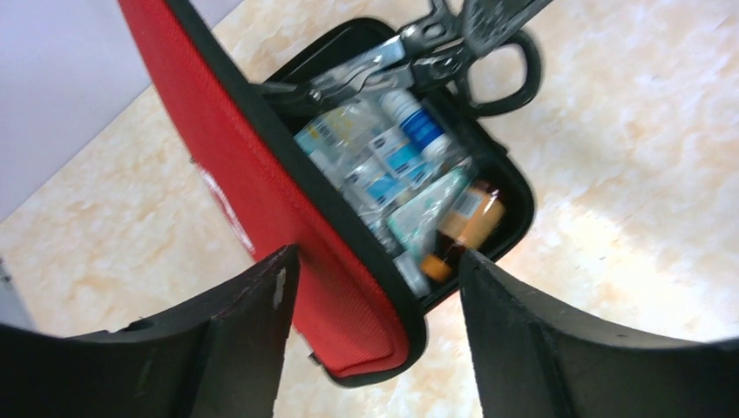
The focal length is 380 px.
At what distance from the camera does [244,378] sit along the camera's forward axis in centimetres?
8.9

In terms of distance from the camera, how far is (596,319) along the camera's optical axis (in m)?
0.082

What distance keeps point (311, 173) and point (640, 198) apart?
1.188ft

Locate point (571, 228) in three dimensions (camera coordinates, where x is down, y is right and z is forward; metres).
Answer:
(0.019, 0.192, 0.368)

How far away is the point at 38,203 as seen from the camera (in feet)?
1.617

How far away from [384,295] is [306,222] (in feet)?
0.121

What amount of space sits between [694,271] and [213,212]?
1.635 feet

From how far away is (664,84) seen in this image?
369 mm

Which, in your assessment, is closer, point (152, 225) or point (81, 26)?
point (81, 26)

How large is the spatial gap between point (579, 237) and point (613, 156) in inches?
3.46

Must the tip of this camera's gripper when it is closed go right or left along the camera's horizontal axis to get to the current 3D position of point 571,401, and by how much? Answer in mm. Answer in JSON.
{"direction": "right", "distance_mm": 32}

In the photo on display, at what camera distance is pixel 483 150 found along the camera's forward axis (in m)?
0.315

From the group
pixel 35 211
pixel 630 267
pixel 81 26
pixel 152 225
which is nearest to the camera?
pixel 630 267

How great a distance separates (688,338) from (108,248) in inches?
24.96

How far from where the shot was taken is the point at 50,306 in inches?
18.50

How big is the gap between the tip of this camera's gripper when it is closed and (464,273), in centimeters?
3.5

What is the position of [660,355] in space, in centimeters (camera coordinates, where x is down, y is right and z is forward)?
(1.7, 3.3, 4.3)

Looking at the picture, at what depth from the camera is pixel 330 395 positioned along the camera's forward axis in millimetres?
392

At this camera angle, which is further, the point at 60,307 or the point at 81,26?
the point at 60,307

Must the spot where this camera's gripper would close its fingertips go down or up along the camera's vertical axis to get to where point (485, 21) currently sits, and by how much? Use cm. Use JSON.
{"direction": "up", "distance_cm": 8.3}

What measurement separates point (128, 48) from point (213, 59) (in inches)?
15.58

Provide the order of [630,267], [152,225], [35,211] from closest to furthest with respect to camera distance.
[630,267] → [152,225] → [35,211]

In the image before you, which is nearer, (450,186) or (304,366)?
(450,186)

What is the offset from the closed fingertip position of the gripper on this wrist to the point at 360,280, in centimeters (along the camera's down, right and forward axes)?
(0.5, -0.5, -2.2)

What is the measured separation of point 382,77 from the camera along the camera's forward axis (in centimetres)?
14.8

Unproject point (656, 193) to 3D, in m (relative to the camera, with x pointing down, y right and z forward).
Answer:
(-0.015, 0.270, 0.358)

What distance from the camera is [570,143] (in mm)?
379
